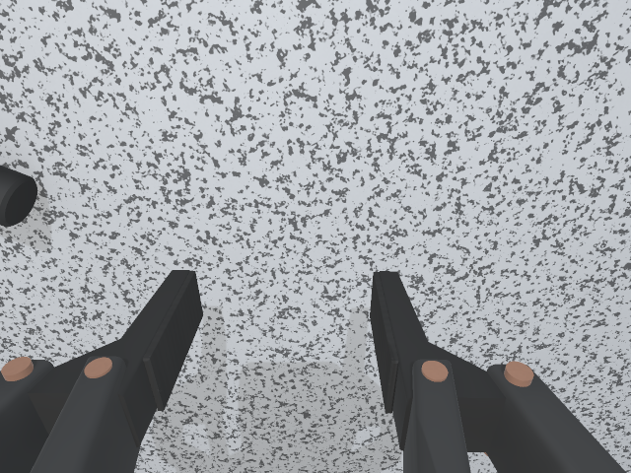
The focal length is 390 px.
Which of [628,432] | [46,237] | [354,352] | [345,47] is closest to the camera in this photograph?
[345,47]

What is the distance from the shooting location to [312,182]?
0.122 metres

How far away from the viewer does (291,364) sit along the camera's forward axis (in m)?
0.160

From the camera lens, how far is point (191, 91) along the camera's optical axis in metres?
0.110

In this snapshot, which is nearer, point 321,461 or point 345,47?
point 345,47

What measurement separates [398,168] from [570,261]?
7.1 cm

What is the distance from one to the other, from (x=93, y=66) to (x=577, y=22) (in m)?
0.129

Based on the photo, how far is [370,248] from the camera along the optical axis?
0.438ft

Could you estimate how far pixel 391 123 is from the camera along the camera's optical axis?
0.113m

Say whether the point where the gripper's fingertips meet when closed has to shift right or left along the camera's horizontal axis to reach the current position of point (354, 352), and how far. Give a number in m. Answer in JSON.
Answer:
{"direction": "right", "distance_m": 0.024}

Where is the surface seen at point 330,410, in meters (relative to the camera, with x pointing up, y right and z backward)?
(-0.077, 0.007, -0.173)

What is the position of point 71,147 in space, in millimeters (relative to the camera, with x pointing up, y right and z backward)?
(27, -74, -118)

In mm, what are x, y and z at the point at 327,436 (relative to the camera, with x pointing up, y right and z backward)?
(-93, 6, -182)

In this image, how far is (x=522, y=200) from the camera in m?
0.124

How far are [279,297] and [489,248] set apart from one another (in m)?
0.076

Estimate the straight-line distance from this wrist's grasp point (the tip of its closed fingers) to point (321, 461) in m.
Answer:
0.127

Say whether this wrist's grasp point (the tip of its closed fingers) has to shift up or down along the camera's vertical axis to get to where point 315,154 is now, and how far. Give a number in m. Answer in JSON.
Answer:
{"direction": "up", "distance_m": 0.041}

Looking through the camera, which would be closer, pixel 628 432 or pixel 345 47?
pixel 345 47

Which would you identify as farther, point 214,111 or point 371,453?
point 371,453

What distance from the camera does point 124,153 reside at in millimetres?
118

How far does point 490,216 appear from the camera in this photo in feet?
0.417

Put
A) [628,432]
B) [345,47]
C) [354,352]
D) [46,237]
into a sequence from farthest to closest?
1. [628,432]
2. [354,352]
3. [46,237]
4. [345,47]

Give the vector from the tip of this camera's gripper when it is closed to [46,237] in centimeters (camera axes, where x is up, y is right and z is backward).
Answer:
(1.5, -8.3, -2.5)

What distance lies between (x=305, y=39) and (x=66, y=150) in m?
0.079

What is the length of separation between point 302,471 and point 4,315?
0.491 ft

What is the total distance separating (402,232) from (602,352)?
3.97 inches

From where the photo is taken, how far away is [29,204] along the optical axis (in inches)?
4.78
